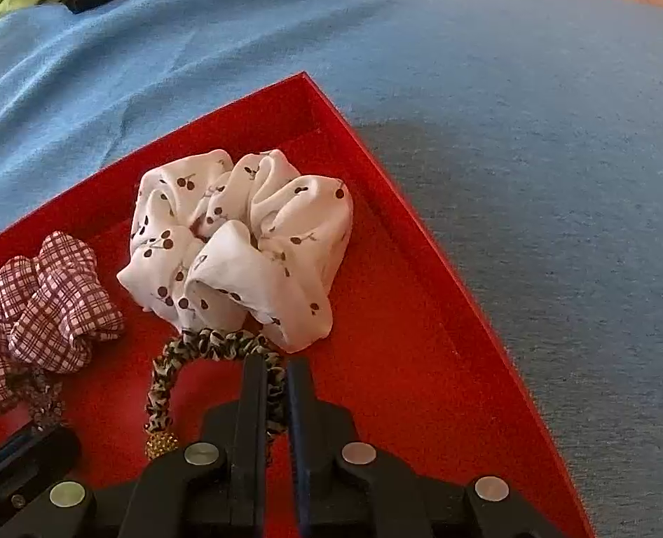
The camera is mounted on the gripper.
Looking at the point at (x=521, y=456) and the point at (x=371, y=242), what sits nearer the lens is the point at (x=521, y=456).
The scene depth at the point at (x=530, y=216) is 164 mm.
The point at (x=270, y=282) sits 127 mm from the camera.
Measured in 3D, the distance from the point at (x=186, y=174) to the point at (x=270, y=282) is 65 mm.
Seen from the camera, the point at (x=186, y=174) lies at a depth of 159 mm.
From where the picture was taken, the point at (x=324, y=197) is about 153 mm away.
The estimated depth of the point at (x=551, y=397) from the camera is 131 mm.
